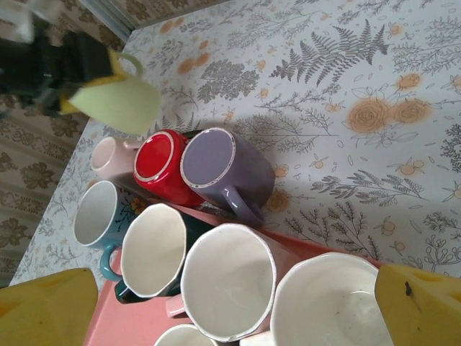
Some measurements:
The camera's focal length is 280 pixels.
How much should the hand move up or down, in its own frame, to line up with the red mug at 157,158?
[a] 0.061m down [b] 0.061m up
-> a
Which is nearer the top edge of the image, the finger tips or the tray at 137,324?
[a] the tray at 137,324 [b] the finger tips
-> b
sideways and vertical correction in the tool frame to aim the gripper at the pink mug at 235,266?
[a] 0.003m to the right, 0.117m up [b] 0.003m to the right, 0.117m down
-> b
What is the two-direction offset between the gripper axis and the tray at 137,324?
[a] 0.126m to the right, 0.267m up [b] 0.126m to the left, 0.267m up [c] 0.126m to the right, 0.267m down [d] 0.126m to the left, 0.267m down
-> d
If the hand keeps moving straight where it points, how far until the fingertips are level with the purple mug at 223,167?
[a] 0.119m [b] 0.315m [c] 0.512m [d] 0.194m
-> d
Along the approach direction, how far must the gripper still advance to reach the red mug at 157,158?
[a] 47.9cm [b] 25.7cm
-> b
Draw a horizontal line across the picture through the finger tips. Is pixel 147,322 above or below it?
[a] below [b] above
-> a
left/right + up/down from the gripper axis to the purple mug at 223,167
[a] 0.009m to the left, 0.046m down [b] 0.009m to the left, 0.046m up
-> a
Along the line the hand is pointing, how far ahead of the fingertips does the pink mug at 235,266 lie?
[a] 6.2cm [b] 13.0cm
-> b
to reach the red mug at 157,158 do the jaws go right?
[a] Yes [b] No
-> b
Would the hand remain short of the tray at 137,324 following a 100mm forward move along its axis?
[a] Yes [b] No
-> a
